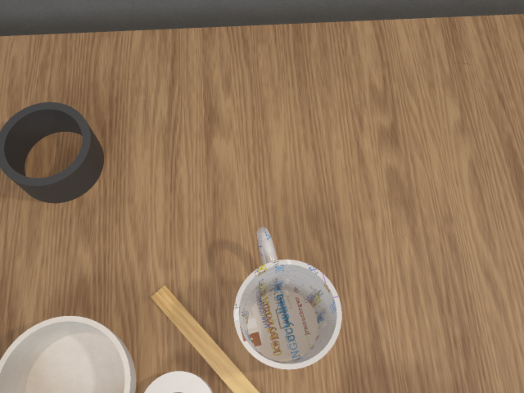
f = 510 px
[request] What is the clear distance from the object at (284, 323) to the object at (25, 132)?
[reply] 7.3 in.
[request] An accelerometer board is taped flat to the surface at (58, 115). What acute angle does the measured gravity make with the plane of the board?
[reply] 0 degrees.
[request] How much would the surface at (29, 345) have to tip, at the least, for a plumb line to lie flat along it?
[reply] 5 degrees.
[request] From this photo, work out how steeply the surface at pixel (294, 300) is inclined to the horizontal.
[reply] 0 degrees.
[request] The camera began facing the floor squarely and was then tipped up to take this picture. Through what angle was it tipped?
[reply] 21 degrees.
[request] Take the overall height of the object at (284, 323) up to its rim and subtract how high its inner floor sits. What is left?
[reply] 3.2 in.
